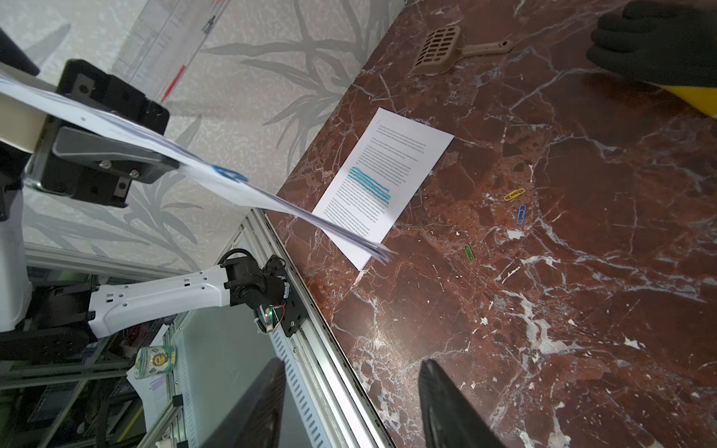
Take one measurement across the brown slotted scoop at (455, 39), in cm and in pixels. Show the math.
True span ≈ 6.6 cm
Edges: (451, 26), (461, 58)
Span in pixels = √((461 − 451)² + (58 − 26)²) = 34 px
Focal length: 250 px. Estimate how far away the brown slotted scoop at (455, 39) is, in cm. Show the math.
Distance = focal length × true span / span in pixels = 250 × 6.6 / 34 = 48.5 cm
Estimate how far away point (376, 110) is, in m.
0.61
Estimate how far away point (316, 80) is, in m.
0.71
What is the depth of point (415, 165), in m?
0.50
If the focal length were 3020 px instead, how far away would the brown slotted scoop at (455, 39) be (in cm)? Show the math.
Distance = focal length × true span / span in pixels = 3020 × 6.6 / 34 = 586.2 cm
